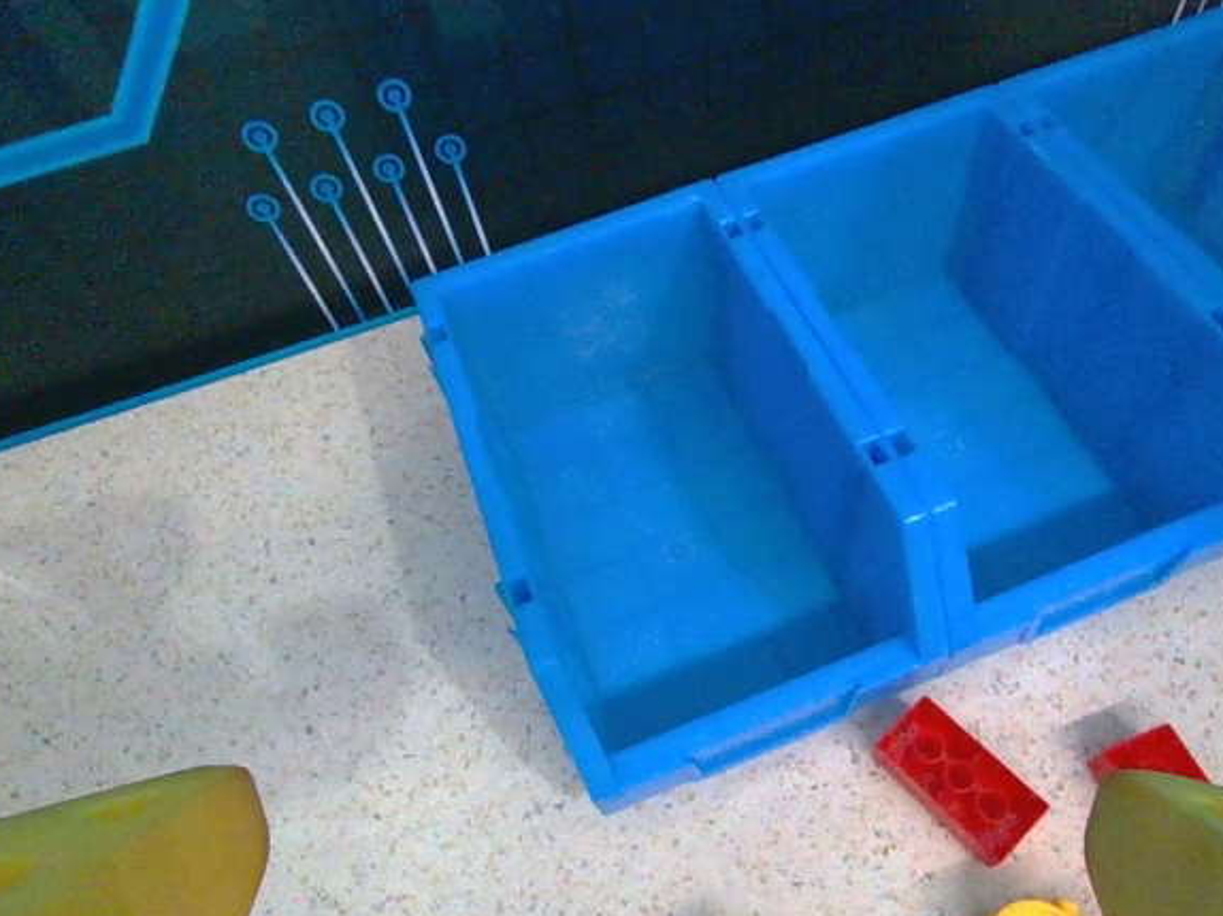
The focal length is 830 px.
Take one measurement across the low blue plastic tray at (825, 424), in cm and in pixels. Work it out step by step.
True span ≈ 24.9 cm
Opposite edges: (854, 133), (1027, 635)
Span in the image = √((1027 − 854)² + (635 − 133)²) = 531 px
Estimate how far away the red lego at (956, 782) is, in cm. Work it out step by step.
True span ≈ 3.4 cm
Opposite edges: (929, 811), (987, 751)
Span in the image = √((987 − 929)² + (811 − 751)²) = 83 px
Distance from the camera = focal length × true span / span in the image = 830 × 3.4 / 83 = 34.0 cm
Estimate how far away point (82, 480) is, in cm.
49.1
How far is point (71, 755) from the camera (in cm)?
40.4
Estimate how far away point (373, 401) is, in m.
0.498
